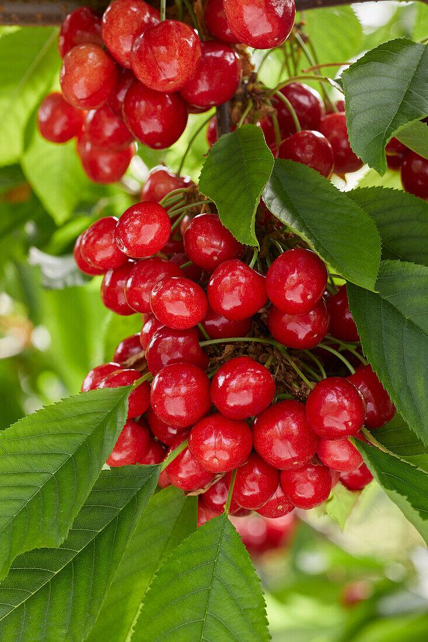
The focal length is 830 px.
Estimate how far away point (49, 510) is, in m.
0.258
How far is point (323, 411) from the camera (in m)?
0.259
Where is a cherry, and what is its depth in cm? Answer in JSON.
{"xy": [166, 56], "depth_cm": 28.3}
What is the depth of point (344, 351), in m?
0.300
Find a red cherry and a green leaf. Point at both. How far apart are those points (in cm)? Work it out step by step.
Red cherry: at (285, 435), depth ~ 26.6 cm
Green leaf: at (326, 220), depth ~ 27.0 cm
Offset in the image plane ~ 7.0 cm
Depth offset = 27.0 - 26.6 = 0.4 cm
Straight-line distance = sqrt(offset in the image plane**2 + depth offset**2) = sqrt(7.0**2 + 0.4**2) = 7.0 cm
